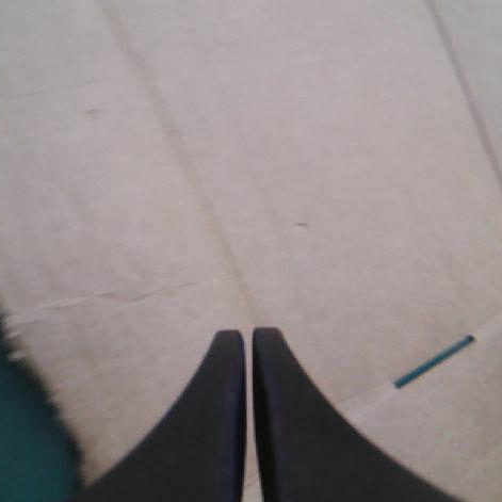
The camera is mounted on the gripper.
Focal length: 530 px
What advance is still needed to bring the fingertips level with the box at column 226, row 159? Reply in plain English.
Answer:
Roughly 14.1 cm ahead of the tips.
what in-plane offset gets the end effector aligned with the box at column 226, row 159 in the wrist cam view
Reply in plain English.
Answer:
The move is 0.8 cm to the left and 1.6 cm up.
